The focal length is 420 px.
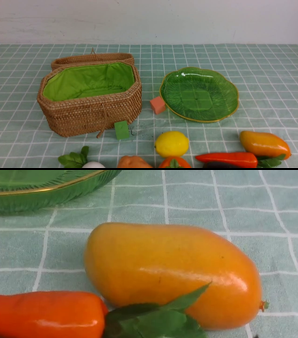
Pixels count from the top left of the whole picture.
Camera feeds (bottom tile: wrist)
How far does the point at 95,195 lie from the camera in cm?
38.9

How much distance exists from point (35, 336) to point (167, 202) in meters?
0.195

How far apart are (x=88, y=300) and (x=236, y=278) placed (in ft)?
0.288

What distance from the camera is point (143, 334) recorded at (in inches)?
9.31

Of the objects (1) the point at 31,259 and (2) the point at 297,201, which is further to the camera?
(2) the point at 297,201

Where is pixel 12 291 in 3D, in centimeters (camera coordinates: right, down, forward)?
(-9.6, 2.6, 29.7)

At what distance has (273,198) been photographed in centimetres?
40.1

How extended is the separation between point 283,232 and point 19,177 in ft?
0.810

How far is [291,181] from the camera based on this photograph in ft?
1.398

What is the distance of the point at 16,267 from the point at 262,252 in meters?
0.192

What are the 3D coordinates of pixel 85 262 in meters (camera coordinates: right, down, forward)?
(-0.043, 0.006, 0.282)

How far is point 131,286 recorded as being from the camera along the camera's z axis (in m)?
0.254

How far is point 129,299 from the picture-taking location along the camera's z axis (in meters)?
0.258

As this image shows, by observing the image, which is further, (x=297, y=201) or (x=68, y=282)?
(x=297, y=201)

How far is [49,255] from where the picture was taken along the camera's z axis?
1.071 ft

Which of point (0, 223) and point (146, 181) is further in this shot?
point (146, 181)

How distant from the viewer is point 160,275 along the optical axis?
0.251 meters
